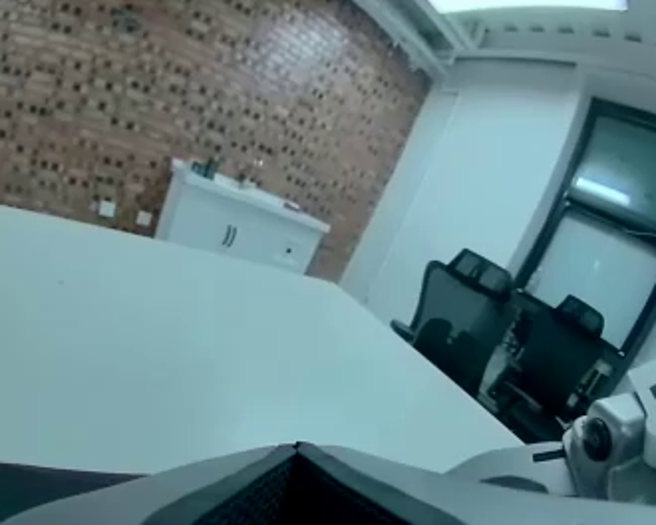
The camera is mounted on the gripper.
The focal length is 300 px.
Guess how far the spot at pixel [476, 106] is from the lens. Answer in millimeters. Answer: The camera sees the spot at pixel [476, 106] at a depth of 2245 mm.
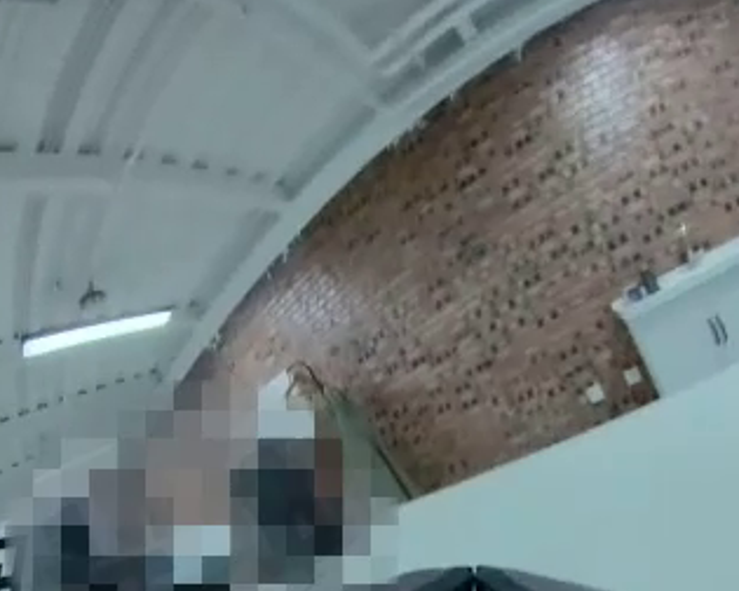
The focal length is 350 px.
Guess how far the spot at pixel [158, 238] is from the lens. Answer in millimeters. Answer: The camera sees the spot at pixel [158, 238] at a depth of 2694 mm.
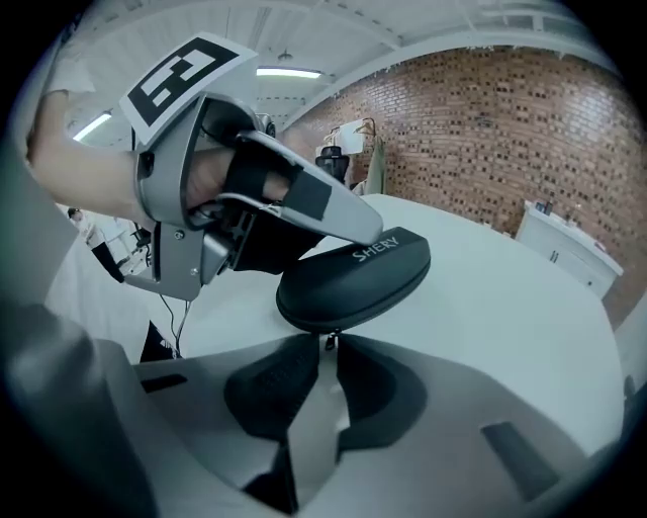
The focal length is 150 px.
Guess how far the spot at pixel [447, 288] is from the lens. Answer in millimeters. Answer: The camera sees the spot at pixel [447, 288] at a depth of 155 mm.
